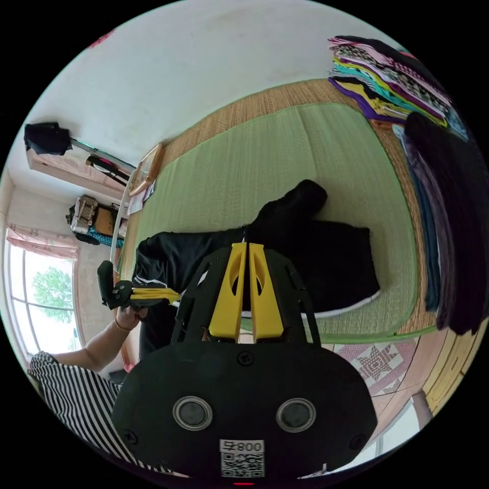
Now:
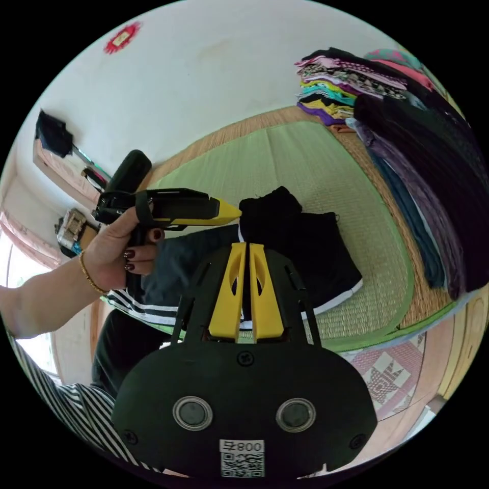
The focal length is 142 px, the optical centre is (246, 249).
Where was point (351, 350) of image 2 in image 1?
[358, 344]
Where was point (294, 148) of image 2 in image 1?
[333, 142]
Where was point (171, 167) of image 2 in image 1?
[187, 145]
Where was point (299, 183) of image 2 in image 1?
[340, 190]
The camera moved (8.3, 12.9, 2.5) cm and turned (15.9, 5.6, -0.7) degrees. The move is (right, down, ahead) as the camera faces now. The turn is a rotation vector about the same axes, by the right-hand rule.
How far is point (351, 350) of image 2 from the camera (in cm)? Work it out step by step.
In image 1: (358, 344)
Lens distortion: too large to triangulate
Depth ≈ 17.8 cm
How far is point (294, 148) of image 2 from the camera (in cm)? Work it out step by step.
In image 1: (333, 142)
Lens distortion: too large to triangulate
Depth ≈ 44.7 cm
